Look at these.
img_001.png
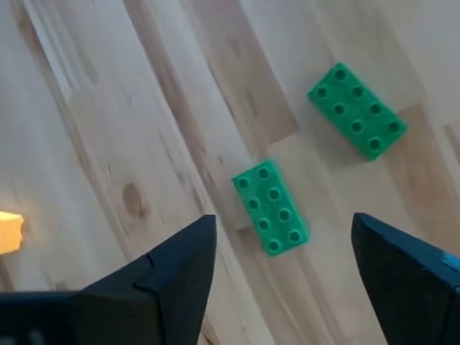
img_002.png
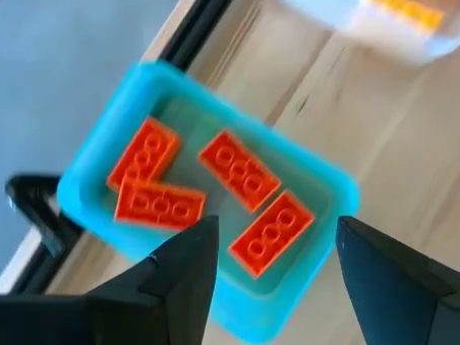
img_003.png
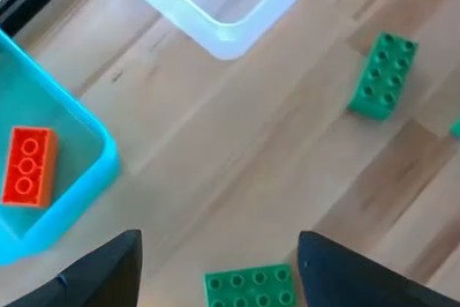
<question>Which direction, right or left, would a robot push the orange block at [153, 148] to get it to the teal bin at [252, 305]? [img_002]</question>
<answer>Right.</answer>
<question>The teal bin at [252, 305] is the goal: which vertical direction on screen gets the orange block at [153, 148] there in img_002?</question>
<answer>Down.</answer>
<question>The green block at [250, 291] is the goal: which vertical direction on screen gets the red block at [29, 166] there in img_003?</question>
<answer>Down.</answer>
